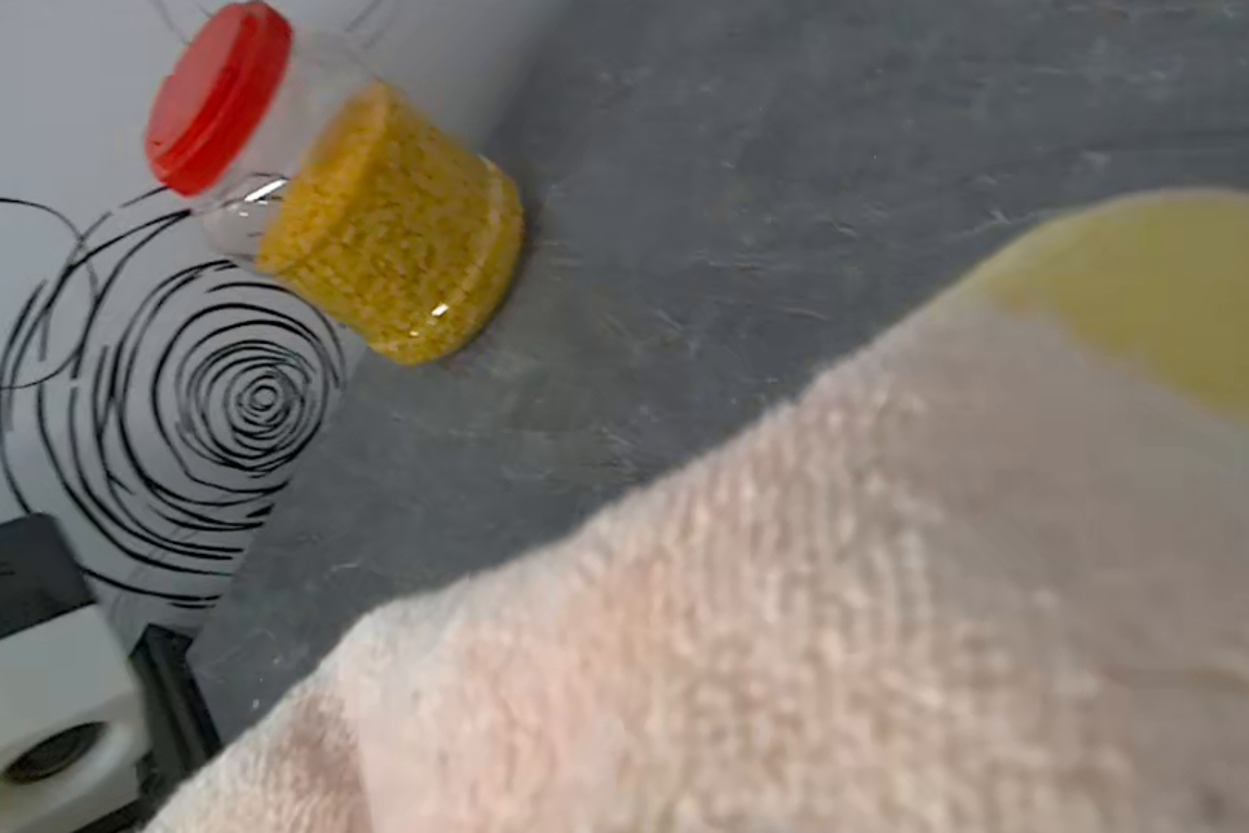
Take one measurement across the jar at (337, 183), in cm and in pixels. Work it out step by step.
Real size: about 11.9 cm
Edges: (276, 277), (397, 92)
Size in the image = sqrt((397 - 276)^2 + (277 - 92)^2) = 221 px
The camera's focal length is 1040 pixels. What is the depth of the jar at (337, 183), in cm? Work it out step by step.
Distance = focal length * real size / size in the image = 1040 * 11.9 / 221 = 56.0 cm
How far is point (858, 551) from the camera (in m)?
0.061
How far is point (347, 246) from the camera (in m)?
0.583
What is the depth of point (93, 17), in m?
0.655
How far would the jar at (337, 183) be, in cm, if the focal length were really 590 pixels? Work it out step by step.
Distance = focal length * real size / size in the image = 590 * 11.9 / 221 = 31.8 cm
